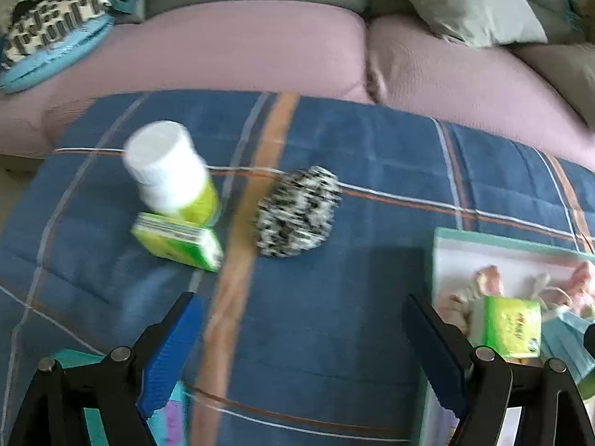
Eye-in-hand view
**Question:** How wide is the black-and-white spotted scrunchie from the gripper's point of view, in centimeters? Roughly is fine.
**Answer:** Approximately 6 centimeters

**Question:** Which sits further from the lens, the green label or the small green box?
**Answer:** The green label

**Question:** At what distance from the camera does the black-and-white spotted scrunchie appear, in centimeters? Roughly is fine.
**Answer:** Approximately 22 centimeters

